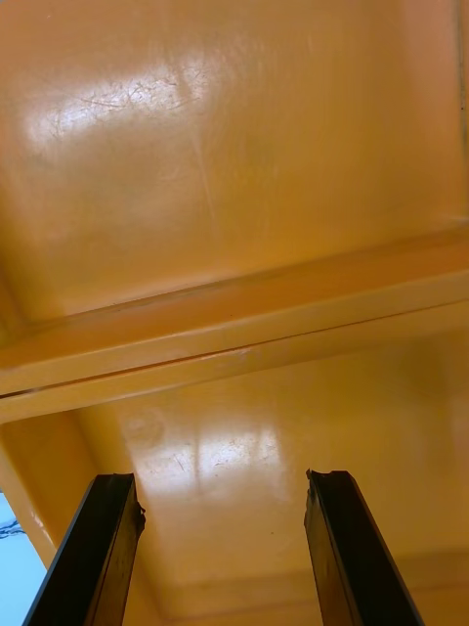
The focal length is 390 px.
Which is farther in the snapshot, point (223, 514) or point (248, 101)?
point (223, 514)

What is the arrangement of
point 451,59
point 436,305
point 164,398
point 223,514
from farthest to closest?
point 223,514, point 164,398, point 451,59, point 436,305

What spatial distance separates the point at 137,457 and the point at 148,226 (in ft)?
0.591

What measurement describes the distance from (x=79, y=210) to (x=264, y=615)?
383 millimetres

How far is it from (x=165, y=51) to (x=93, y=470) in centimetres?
29.7

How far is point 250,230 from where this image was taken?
24.2 cm

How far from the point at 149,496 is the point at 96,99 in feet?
0.958

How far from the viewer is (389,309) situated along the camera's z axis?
0.186 m

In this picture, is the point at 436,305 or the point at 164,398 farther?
the point at 164,398

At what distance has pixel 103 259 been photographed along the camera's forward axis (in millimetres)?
254

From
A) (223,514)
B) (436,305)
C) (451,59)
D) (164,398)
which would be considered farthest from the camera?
(223,514)

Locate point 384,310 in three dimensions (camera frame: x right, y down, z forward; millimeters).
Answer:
(77, 3, 186)

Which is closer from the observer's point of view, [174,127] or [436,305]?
[436,305]

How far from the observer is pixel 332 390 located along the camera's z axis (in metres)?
0.273

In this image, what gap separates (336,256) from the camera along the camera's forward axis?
24.3cm

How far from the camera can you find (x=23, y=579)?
0.346 metres

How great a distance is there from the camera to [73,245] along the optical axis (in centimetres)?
25.2

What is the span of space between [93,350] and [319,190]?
0.160 meters

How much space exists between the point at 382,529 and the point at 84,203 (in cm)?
33.7

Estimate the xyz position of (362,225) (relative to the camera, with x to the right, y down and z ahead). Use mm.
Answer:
(85, -48, 237)

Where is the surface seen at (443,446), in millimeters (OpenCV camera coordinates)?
(162, 106, 283)

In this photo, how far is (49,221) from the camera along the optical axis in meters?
0.248

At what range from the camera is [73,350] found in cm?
21.0
